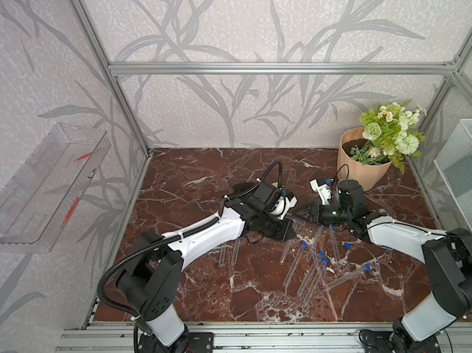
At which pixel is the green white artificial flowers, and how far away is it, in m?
(386, 142), 0.882 m
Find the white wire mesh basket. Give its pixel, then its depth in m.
(466, 171), 0.992 m
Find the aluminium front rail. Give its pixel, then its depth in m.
(311, 346), 0.766 m
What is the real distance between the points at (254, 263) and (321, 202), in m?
0.303
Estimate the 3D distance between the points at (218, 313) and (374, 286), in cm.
47.8
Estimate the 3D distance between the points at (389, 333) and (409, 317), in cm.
18.1
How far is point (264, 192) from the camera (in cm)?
69.0
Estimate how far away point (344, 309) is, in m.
0.816
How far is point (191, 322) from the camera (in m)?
0.799
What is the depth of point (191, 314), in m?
0.808
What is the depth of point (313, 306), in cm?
82.2
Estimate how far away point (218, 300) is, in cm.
83.3
